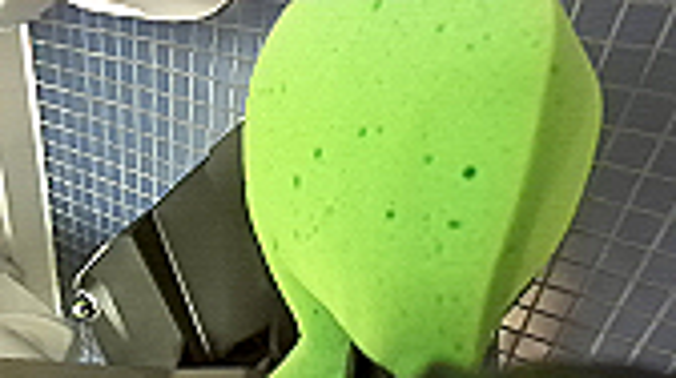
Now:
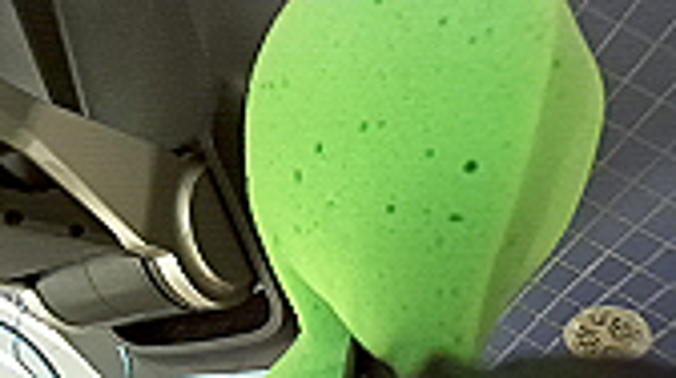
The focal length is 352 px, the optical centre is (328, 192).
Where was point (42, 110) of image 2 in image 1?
[179, 376]
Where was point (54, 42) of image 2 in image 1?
[168, 259]
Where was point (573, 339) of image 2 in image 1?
out of view
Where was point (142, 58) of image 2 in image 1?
[226, 265]
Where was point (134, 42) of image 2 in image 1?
[219, 254]
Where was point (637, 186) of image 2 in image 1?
out of view
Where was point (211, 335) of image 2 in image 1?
out of view
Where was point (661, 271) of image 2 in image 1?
out of view
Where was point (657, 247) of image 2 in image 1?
out of view
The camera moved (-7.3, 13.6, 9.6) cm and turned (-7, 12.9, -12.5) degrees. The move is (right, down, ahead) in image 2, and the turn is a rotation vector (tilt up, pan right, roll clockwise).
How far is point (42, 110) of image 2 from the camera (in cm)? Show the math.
In image 1: (179, 376)
Lens distortion: small
Corrected for the turn = (179, 376) rotated by (7, -12.9, 12.5) degrees = (48, 298)
Shift in y = 298 - 110 = 188 px
Pixels from centre = 298 - 192 = 106 px
Depth = (focal length × move down - pixels from centre × move ahead) / shift = (352 × 13.6 - 106 × 9.6) / 188 = (4787.2 - 1017.6) / 188 = 3769.6 / 188 = 20.1 cm
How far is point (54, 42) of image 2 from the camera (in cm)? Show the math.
In image 1: (168, 259)
Lens distortion: small
Corrected for the turn = (168, 259) rotated by (7, -12.9, 12.5) degrees = (54, 172)
Shift in y = 172 - 42 = 130 px
Pixels from centre = 172 - 192 = -20 px
Depth = (focal length × move down - pixels from centre × move ahead) / shift = (352 × 13.6 - (-20) × 9.6) / 130 = (4787.2 - (-192)) / 130 = 4979.2 / 130 = 38.3 cm
